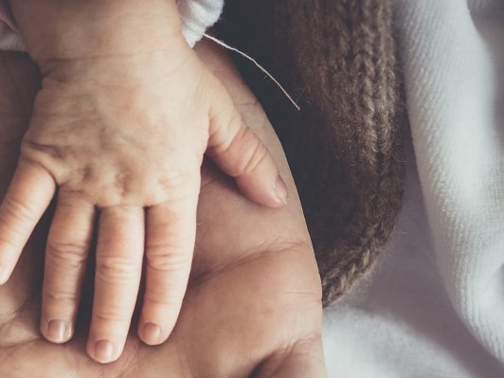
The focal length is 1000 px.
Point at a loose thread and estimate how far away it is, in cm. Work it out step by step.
Pixel: (255, 63)
Edges: (203, 33), (298, 105)
Apparent span = √((298 − 203)² + (105 − 33)²) = 119 px
True span ≈ 2.7 cm
Depth = focal length × true span ÷ apparent span = 1000 × 2.7 ÷ 119 = 22.7 cm
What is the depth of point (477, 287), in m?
0.223
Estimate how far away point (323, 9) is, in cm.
21.6
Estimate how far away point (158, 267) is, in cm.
21.1
